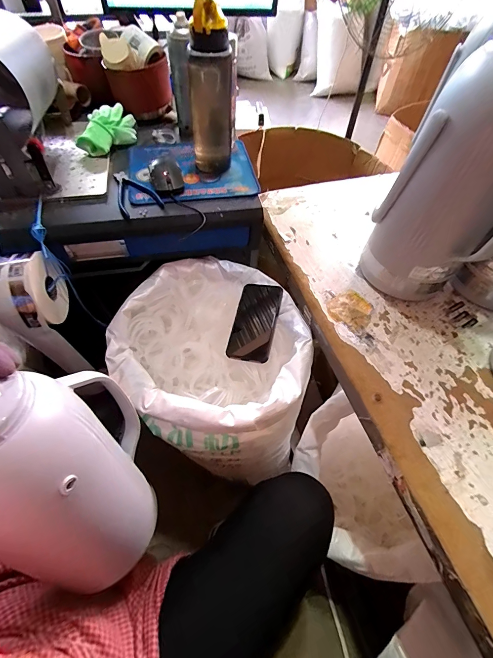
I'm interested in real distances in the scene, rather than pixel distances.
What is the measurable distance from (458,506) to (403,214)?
1.323ft

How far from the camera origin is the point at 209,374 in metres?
0.612

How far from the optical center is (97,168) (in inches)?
24.53

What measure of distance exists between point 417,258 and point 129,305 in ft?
1.704

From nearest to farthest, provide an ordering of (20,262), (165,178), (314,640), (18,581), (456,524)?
(456,524) → (18,581) → (20,262) → (165,178) → (314,640)

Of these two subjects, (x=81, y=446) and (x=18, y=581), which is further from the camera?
(x=18, y=581)

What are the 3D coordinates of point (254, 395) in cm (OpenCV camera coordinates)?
(1.4, 12.0, 57.9)

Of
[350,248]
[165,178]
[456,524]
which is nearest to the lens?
[456,524]

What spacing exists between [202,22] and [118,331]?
20.10 inches

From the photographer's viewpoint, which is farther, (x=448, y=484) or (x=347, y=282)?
(x=347, y=282)

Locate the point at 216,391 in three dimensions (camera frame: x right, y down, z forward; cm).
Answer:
(-5.2, 10.8, 55.1)

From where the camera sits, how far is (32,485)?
27.7 cm

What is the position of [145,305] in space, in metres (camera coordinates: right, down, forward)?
(-0.202, -0.048, 0.626)

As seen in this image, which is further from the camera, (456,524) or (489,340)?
(489,340)

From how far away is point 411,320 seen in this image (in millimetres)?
557

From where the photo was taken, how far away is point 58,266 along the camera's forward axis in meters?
0.570

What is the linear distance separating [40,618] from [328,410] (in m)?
0.546

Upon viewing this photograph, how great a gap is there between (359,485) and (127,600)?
53.5 cm

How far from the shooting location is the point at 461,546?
0.373m

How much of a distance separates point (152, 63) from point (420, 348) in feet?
2.531

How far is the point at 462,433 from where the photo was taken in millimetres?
446

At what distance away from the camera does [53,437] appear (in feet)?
0.954

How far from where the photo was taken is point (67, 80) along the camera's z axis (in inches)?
28.33
